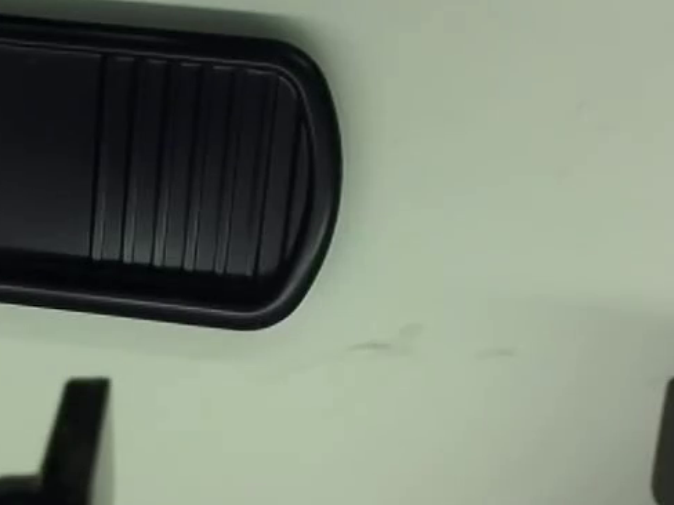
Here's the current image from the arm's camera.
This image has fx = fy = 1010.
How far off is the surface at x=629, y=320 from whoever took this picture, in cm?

Roughly 60.0 cm from the viewpoint.

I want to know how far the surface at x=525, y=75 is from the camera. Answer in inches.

Approximately 22.3 in.

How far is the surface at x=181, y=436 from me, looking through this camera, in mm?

The depth is 602 mm.

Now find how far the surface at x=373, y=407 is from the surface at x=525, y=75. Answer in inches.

About 8.1 in, straight-line.

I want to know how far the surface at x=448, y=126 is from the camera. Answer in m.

Looks like 0.570 m.

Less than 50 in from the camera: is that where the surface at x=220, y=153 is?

Yes.

